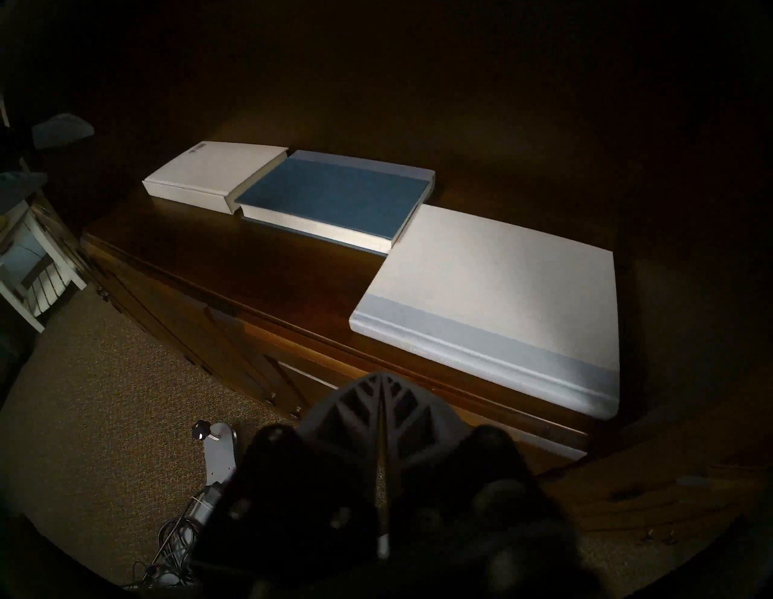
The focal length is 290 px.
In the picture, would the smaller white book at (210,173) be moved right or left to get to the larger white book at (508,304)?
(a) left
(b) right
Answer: b
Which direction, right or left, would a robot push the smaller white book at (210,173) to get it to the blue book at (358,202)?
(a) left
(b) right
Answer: b
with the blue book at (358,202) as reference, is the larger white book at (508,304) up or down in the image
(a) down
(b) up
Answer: a
